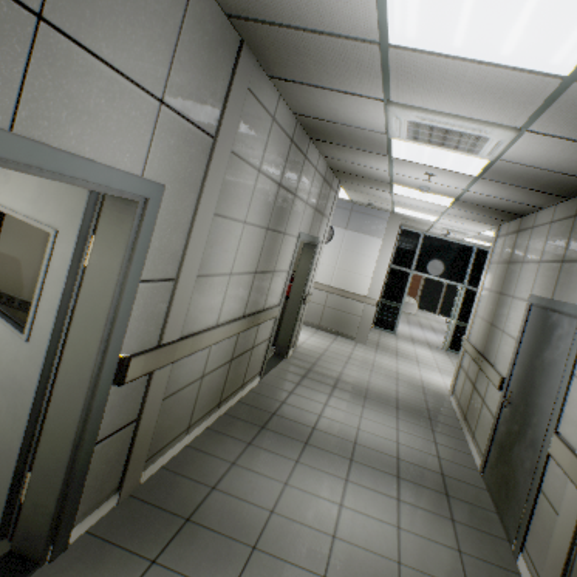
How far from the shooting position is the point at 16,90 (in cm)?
166

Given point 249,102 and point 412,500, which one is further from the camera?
point 412,500

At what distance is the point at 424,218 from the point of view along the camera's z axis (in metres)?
11.3

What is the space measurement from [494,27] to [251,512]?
3596 mm

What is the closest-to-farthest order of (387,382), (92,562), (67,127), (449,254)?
1. (67,127)
2. (92,562)
3. (387,382)
4. (449,254)

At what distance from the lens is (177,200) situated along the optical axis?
10.1 feet

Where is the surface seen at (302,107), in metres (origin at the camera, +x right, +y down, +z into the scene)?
(0.13, -1.72, 4.51)

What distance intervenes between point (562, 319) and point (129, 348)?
12.6 feet

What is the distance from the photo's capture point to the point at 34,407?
2828 mm

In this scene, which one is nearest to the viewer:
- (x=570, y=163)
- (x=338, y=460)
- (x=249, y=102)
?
(x=249, y=102)

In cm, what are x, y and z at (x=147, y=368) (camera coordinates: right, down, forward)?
(-92, 51, 330)

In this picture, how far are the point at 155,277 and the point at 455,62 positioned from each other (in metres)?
2.18

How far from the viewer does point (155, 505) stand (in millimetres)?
3687

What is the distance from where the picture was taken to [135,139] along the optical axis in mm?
2430

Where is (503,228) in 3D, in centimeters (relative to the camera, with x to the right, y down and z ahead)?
(376, -109, 857)

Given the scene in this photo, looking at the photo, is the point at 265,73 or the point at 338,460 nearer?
the point at 265,73

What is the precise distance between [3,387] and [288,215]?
3.72 meters

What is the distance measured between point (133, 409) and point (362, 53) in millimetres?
2730

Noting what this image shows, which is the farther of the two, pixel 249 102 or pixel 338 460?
pixel 338 460

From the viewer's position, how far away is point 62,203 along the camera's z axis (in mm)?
2841

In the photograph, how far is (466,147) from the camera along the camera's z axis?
415 centimetres

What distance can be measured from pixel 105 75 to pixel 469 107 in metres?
2.42

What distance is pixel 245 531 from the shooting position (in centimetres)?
368
